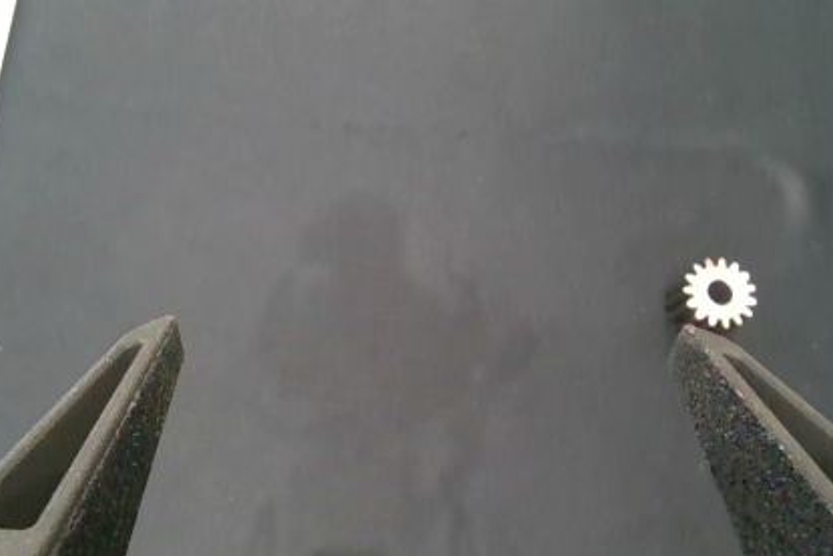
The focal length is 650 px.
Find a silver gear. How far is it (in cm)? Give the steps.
Pixel: (723, 314)
Edges: (685, 295), (753, 295)
Size in pixels = 753 − 685 = 68 px
True size ≈ 4.1 cm
Depth = focal length × true size ÷ size in pixels = 650 × 4.1 ÷ 68 = 39.2 cm
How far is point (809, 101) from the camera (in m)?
0.433
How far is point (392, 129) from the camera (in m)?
0.417
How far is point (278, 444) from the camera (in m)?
0.368
